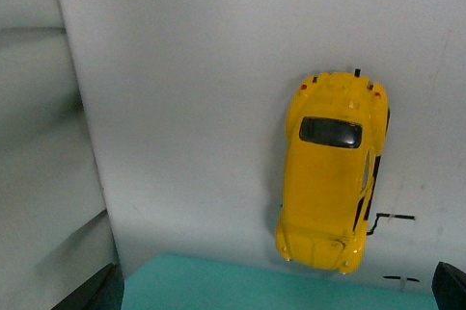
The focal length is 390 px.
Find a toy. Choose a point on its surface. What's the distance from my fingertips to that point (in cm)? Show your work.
Where the fingertips would meet: pixel (270, 266), depth ≈ 10.2 cm
Toy: pixel (339, 113), depth ≈ 16.8 cm
Ahead = object depth − fingertip depth = 16.8 − 10.2 = 6.6 cm
Right of the fingertips ≈ 3.6 cm
Down from the fingertips ≈ -5.3 cm
Straight-line distance = √(ahead² + right² + down²) = √(6.6² + 3.6² + (-5.3)²) = 9.2 cm
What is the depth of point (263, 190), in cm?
22.9
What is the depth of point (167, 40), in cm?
21.1
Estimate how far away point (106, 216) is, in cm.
29.2
